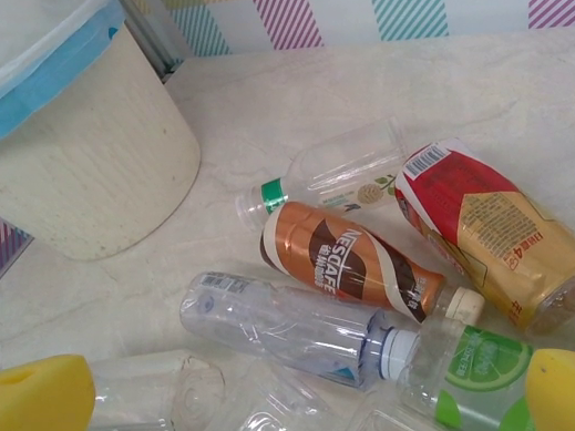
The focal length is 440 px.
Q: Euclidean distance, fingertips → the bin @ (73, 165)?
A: 374 mm
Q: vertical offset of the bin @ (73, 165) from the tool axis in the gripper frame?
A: down by 64 mm
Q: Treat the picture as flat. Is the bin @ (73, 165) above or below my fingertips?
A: above
